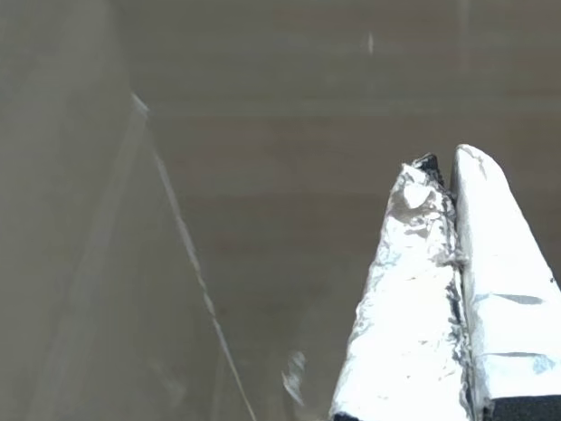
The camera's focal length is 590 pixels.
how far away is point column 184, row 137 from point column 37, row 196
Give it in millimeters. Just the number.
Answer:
192
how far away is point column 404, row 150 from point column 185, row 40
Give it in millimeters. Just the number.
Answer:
186
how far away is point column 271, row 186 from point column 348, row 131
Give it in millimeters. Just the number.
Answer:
93
